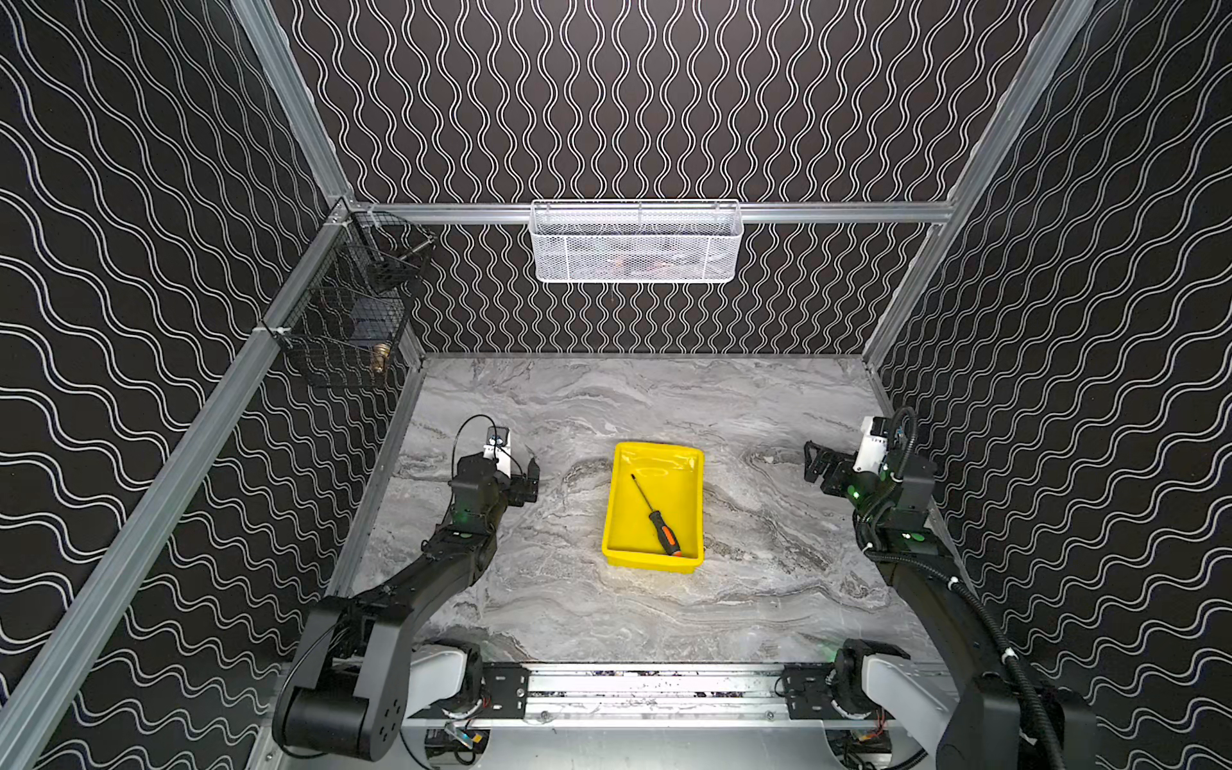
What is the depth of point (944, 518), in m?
0.995
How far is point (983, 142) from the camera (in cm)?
85.5
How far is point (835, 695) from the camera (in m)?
0.738
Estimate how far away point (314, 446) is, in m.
0.859
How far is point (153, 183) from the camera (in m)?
0.554
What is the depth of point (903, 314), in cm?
113.1
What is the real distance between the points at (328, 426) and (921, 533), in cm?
100.0
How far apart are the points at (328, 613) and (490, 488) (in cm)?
27.6
